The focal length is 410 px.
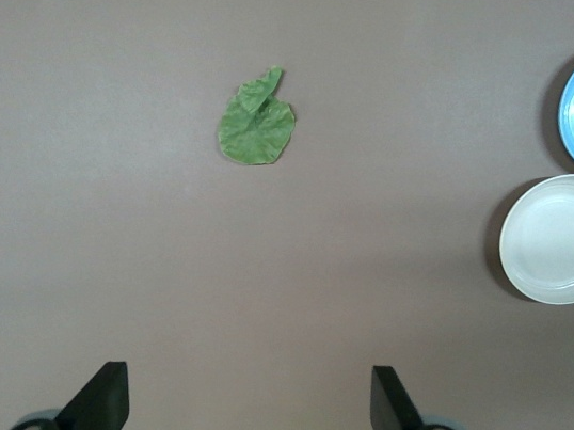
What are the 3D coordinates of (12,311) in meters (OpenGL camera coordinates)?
(-0.450, -0.157, -0.656)

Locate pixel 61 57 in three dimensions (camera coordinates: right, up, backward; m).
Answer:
(-0.334, 0.233, -0.607)

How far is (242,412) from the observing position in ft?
2.231

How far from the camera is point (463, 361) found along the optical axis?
67.1 cm

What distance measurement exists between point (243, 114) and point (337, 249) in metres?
0.249

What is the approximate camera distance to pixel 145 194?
2.079 ft

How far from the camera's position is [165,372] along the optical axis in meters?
0.671

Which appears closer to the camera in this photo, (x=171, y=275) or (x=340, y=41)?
(x=340, y=41)

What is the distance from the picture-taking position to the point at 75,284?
2.135 feet

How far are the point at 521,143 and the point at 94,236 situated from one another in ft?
2.194

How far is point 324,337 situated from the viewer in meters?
0.664

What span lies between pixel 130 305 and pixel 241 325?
0.598 ft

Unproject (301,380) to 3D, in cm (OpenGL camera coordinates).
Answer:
(2.4, -27.4, -67.3)

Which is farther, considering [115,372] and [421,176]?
[421,176]

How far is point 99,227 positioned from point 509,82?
0.656 meters

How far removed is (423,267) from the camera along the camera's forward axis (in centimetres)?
65.0

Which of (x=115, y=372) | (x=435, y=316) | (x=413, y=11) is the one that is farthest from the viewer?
(x=435, y=316)

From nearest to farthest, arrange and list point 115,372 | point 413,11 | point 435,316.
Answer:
point 115,372
point 413,11
point 435,316

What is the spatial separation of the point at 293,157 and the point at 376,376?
50.7 cm

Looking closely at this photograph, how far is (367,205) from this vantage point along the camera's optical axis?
2.093 feet

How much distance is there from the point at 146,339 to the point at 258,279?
21.2 cm

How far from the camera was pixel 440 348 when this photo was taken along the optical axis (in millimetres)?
668
